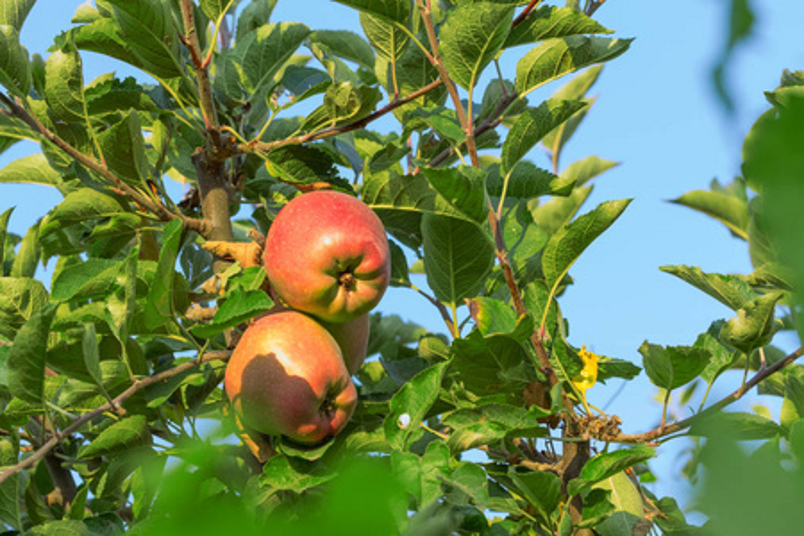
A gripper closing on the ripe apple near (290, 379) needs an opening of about 8 cm.
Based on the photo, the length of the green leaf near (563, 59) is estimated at 7 cm.
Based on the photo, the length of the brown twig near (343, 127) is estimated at 13 cm.
